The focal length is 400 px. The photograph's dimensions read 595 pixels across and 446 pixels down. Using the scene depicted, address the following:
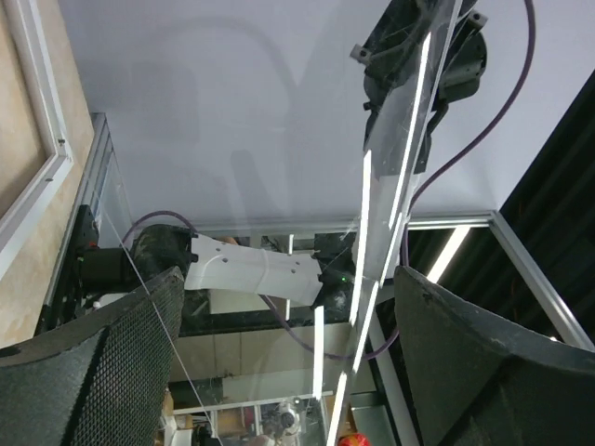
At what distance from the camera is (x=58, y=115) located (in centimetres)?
43.1

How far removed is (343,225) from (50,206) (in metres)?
0.707

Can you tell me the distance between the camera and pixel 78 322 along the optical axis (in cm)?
9.1

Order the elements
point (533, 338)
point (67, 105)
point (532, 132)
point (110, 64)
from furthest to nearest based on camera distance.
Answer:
1. point (532, 132)
2. point (110, 64)
3. point (67, 105)
4. point (533, 338)

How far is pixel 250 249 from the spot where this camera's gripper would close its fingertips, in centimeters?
43.4

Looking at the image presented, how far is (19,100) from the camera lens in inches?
15.54

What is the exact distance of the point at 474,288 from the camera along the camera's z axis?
3.413 meters

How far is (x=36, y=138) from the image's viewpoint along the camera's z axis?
430mm

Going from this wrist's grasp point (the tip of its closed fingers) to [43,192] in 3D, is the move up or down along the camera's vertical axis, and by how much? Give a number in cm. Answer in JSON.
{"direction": "up", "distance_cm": 4.9}

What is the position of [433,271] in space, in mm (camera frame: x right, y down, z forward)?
(1233, 443, 3664)

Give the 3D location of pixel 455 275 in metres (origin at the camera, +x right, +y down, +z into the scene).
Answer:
(1.409, 0.471, 3.617)

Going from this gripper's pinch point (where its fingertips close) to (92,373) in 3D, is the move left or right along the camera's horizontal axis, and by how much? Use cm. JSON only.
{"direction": "left", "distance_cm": 3.7}

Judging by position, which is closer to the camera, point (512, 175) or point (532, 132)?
point (532, 132)

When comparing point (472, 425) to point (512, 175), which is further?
point (512, 175)

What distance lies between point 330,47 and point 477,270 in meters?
3.089

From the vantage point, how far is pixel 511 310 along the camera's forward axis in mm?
3087

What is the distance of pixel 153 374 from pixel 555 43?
3.060 feet

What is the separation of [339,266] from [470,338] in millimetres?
530

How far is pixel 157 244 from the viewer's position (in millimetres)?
512

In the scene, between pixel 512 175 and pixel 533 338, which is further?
pixel 512 175

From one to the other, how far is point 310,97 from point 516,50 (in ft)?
1.349

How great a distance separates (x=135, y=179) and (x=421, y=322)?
805 millimetres

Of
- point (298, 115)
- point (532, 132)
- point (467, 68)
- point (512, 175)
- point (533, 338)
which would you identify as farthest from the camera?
point (512, 175)

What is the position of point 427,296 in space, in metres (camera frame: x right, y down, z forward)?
(0.037, 0.021, 0.114)

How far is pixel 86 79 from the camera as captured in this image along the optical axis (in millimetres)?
653

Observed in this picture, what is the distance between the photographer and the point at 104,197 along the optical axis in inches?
26.78

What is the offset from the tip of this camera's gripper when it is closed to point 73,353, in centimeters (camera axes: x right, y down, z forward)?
(-3.8, 0.4, -7.8)
